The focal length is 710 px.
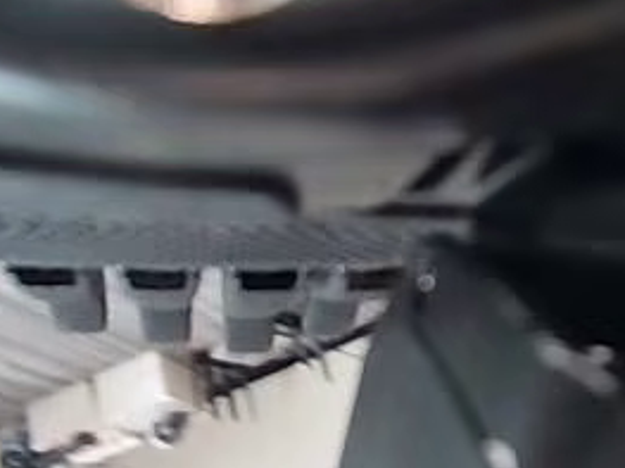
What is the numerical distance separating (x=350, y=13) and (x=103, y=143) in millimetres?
20

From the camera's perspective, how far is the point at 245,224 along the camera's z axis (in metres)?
0.068

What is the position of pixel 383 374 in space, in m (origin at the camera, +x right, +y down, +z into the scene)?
(0.007, 0.013, 0.069)

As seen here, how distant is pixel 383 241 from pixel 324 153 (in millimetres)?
19

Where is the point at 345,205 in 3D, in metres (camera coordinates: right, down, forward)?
(0.003, -0.002, 0.064)

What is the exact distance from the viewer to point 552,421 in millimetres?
49

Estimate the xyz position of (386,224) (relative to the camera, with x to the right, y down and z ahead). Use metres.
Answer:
(0.007, -0.001, 0.068)

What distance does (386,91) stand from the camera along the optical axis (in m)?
0.053

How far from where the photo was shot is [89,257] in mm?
77

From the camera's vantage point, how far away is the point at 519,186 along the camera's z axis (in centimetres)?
6.3

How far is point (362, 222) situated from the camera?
0.067m

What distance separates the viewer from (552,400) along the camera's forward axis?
49mm

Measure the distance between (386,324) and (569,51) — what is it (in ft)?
0.094

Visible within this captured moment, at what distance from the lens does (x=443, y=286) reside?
63mm

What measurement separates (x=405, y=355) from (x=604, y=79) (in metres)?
0.026

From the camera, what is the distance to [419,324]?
2.54 inches
